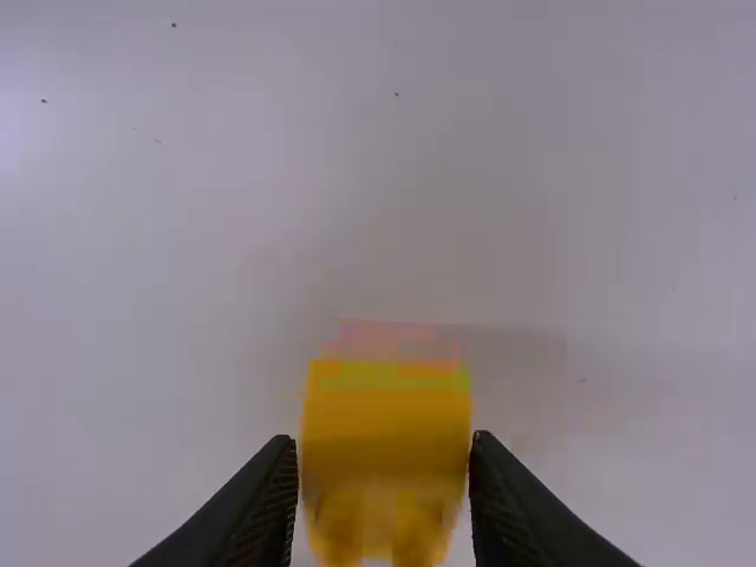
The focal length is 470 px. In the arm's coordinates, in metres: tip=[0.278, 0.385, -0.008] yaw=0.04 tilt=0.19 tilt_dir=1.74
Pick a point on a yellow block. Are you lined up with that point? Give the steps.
Yellow block: pixel (388, 419)
Where the gripper would land: (382, 458)
Offset right in the image ≈ 0.000 m
Offset up in the image ≈ 0.010 m
Image right, in the arm's axes = (cos(yaw), sin(yaw)) = (cos(0.04), sin(0.04)) = (0.999, 0.040)
Image up, in the arm's axes = (-sin(yaw), cos(yaw)) = (-0.040, 0.999)
Move = offset right × image right + offset up × image up = 0.000 × (0.999, 0.040) + 0.010 × (-0.040, 0.999) = (0.000, 0.010) m
New position = tip + move = (0.278, 0.385) + (0.000, 0.010) = (0.278, 0.395) m
Distance to move = √(0.000² + 0.010²) = 0.010 m
Lined up (within 0.02 m)? 0.010 < 0.02, so yes
